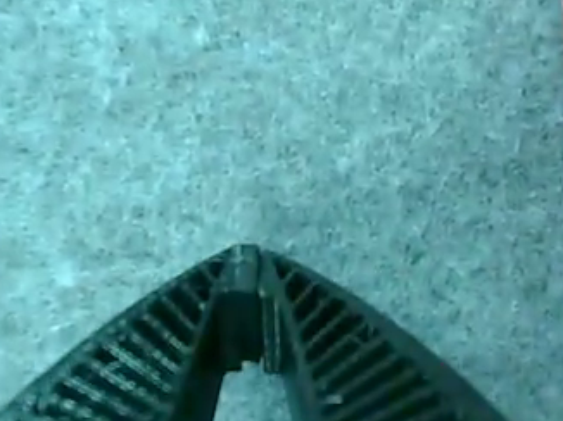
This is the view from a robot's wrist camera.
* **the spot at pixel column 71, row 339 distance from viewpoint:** 0.139 m.
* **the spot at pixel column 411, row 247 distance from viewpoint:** 0.142 m.
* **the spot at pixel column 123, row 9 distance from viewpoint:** 0.141 m.
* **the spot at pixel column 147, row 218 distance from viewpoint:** 0.140 m.
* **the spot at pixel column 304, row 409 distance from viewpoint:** 0.096 m.
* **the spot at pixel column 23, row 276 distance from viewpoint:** 0.139 m.
